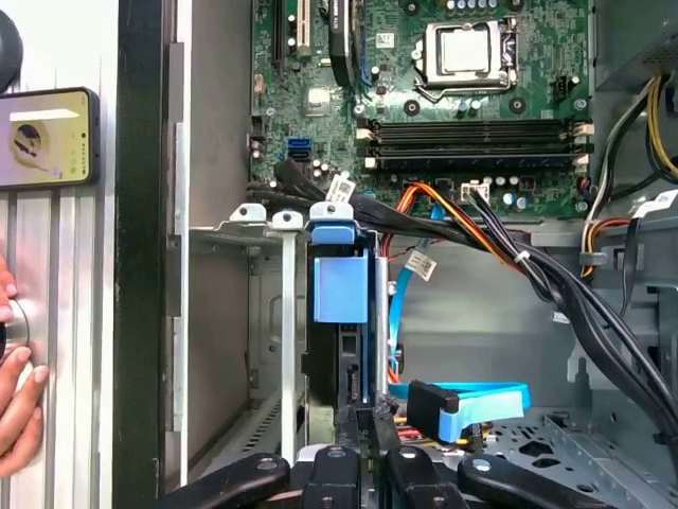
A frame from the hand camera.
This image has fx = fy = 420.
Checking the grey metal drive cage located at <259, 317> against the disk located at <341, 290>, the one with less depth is the disk.
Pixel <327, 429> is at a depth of 17.2 centimetres.
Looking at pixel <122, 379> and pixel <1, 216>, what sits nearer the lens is pixel <122, 379>.
